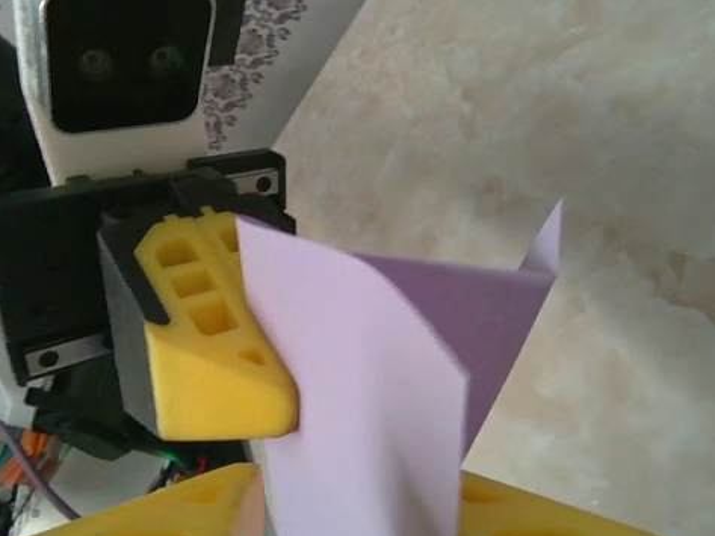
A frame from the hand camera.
Depth of the surface at 117,346 from the viewer?

approx. 16.6 cm

please estimate depth for the surface at 194,527

approx. 7.0 cm

Which of the surface at 179,343 and the surface at 473,206 is at the front, depth-wise?

the surface at 179,343

